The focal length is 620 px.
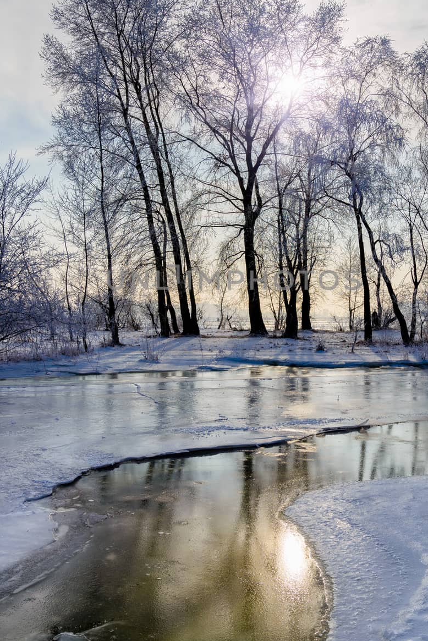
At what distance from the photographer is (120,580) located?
406 centimetres

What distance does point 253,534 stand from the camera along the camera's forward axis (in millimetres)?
4829

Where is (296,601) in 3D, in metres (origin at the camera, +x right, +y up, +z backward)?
(0.49, -1.66, -3.80)

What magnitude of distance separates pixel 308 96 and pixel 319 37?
7.09 ft

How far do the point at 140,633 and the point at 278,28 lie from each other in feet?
74.7

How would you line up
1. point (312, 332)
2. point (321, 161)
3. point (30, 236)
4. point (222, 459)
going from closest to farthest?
1. point (222, 459)
2. point (30, 236)
3. point (321, 161)
4. point (312, 332)

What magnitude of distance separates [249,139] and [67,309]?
407 inches

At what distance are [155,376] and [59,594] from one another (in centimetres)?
1070

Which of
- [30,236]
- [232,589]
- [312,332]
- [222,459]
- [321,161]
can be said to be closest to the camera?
[232,589]

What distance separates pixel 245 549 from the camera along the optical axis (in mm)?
4538

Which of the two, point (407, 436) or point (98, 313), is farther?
point (98, 313)

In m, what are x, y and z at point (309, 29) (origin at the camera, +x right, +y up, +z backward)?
(3.55, 10.82, -22.35)

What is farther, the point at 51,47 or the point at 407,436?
the point at 51,47

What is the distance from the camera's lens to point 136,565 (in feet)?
14.0

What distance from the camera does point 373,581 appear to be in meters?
4.02

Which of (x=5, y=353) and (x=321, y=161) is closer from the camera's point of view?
(x=5, y=353)

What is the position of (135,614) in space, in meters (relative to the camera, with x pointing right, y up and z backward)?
(-0.44, -1.64, -3.62)

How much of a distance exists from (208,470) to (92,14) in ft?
68.7

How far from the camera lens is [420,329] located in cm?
2209

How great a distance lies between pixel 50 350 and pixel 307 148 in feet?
41.3

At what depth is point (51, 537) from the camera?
15.8 ft

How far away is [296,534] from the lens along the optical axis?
15.8 ft

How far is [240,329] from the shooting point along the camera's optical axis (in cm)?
3066
